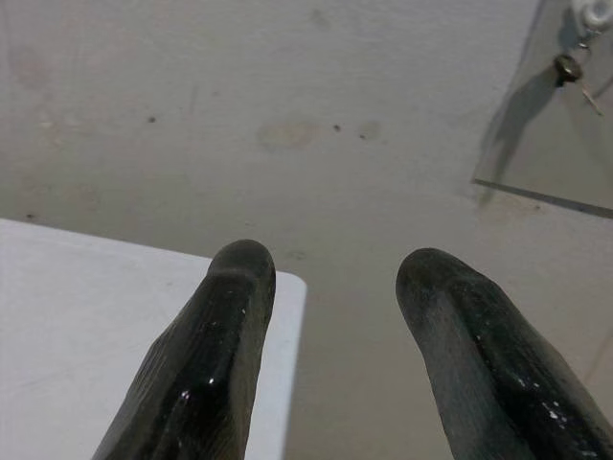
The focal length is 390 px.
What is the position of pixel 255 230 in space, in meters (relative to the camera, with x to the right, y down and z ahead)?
(-0.080, -0.001, 0.540)

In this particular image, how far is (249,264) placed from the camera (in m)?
0.085

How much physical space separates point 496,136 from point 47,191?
1.980 ft

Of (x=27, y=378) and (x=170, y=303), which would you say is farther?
(x=170, y=303)

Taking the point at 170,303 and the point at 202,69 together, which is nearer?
the point at 170,303

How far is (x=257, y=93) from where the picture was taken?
18.52 inches

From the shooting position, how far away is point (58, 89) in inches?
19.12

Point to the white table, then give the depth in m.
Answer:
[86,306], 0.324 m

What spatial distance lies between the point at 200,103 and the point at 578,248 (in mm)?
521

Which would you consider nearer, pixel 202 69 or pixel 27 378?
pixel 27 378

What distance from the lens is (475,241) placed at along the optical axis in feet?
1.696

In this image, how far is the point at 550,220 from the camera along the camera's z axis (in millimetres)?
497

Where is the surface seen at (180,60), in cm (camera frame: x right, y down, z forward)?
(-15.9, -20.5, 46.3)

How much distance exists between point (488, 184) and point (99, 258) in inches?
17.91

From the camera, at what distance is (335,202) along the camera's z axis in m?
0.515

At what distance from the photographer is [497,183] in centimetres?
48.4

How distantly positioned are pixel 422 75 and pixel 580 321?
415 mm

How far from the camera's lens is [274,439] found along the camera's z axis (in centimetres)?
24.0
